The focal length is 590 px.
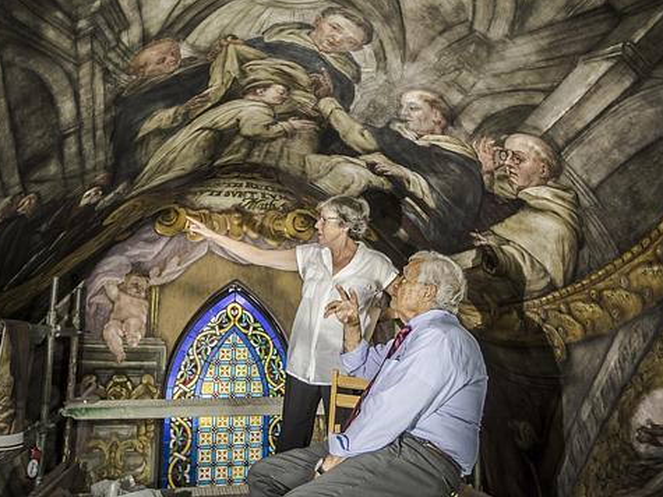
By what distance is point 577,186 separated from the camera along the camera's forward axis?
3478mm

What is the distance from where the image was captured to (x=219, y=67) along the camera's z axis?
3.53m

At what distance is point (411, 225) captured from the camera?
5.17 metres

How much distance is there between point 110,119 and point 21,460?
3082 mm

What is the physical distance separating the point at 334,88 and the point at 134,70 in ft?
4.31

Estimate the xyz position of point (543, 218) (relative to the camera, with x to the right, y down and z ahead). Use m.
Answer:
(1.37, -0.19, 3.84)

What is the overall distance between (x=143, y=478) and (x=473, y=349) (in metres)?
4.70

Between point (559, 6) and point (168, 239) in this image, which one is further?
point (168, 239)

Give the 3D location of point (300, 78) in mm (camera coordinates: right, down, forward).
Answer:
(-201, -1104, 3858)

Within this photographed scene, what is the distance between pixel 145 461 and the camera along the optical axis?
6000mm

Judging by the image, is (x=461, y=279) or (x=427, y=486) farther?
(x=461, y=279)

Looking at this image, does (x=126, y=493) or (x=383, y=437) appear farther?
(x=126, y=493)

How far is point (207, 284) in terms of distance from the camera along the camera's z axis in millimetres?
6544

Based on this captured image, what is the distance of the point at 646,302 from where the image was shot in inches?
133

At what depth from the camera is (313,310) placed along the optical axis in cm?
411

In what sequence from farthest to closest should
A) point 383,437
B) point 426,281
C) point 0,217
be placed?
point 0,217
point 426,281
point 383,437

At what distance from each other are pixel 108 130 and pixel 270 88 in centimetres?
110

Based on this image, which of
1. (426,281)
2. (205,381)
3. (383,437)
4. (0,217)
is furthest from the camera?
(205,381)

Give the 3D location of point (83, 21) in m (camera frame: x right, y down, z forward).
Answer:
(-1.10, -1.01, 2.61)

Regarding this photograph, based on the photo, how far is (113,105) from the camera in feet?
10.7

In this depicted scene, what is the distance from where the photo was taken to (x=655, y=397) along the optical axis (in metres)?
3.30

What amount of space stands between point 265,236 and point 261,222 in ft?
0.55

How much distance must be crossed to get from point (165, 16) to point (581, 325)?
3.12m
